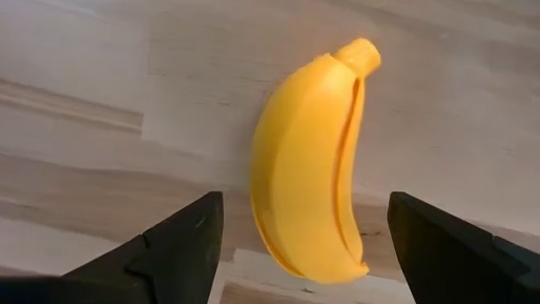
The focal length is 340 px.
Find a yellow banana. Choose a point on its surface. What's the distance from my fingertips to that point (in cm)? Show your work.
Where the fingertips would meet: at (313, 209), depth ≈ 11.0 cm
Yellow banana: at (310, 178), depth ≈ 10.4 cm
Ahead = object depth - fingertip depth = 10.4 - 11.0 = -0.6 cm
Right of the fingertips ≈ -0.1 cm
Down from the fingertips ≈ -1.0 cm
Straight-line distance = √(ahead² + right² + down²) = √((-0.6)² + (-0.1)² + (-1.0)²) = 1.2 cm
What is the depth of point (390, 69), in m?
0.118
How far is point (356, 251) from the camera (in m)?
0.124
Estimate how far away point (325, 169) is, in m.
0.104
